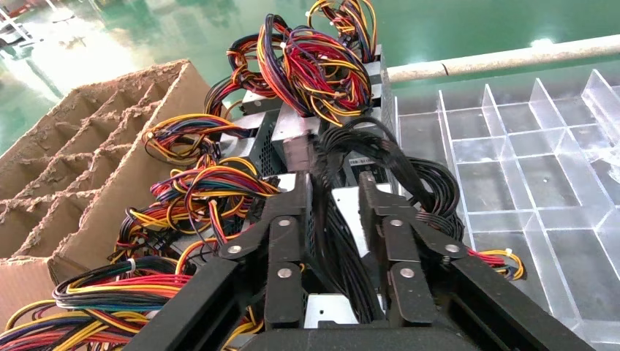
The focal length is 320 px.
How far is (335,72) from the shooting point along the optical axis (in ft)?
1.341

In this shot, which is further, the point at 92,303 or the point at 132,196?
the point at 132,196

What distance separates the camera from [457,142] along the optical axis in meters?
0.503

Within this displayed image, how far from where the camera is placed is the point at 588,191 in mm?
394

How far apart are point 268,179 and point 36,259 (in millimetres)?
242

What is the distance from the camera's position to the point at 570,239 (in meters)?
0.376

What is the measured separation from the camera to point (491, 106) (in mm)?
528

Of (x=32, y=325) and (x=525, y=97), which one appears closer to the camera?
(x=32, y=325)

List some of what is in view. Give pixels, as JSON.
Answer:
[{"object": "power supply", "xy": [343, 208]}]

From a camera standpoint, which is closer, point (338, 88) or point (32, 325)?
point (32, 325)

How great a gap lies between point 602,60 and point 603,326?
458 mm

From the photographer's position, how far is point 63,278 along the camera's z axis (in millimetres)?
316

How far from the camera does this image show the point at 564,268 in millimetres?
358

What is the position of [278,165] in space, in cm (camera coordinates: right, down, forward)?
(-4.7, -1.9, 44.0)

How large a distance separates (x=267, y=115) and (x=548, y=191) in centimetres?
39.6

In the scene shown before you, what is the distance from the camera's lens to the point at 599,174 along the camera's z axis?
0.425 meters

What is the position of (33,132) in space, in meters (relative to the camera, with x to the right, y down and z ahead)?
(-0.462, -0.077, 0.523)

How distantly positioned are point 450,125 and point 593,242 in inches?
10.38
